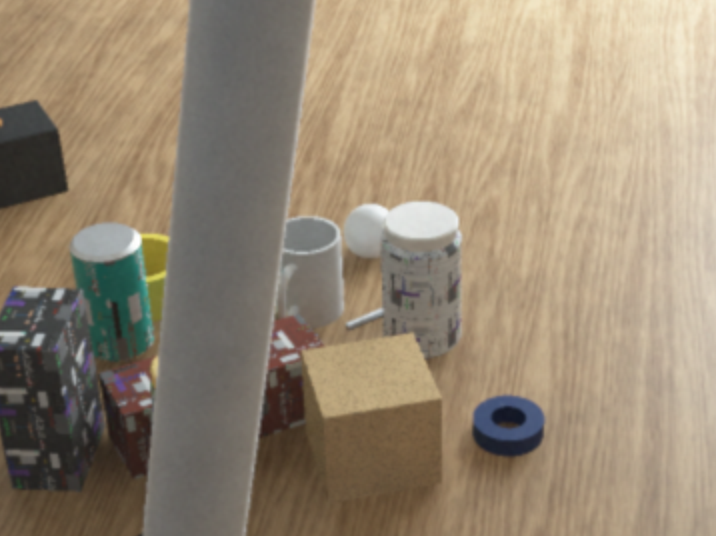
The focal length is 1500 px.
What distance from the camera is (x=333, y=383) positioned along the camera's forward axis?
1258 mm

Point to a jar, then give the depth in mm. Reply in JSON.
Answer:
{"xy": [423, 277], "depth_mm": 1381}

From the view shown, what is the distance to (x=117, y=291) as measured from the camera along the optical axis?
1404mm

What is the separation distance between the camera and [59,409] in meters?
1.24

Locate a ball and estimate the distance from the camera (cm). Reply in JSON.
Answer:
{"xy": [365, 231], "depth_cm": 155.6}

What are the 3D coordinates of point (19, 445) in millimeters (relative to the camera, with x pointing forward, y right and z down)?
(1270, -287, 150)

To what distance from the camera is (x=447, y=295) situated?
1401 millimetres

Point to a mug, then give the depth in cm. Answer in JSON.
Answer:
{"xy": [311, 273], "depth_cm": 145.3}

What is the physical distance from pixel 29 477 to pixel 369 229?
0.45m

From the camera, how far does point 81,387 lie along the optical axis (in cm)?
128.7

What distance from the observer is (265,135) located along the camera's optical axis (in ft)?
2.63

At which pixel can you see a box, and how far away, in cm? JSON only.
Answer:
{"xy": [373, 417], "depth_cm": 122.9}

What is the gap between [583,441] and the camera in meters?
1.33

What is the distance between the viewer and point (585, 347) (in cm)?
144.7

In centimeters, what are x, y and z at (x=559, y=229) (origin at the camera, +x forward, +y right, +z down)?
(163.1, 21.9, -4.2)
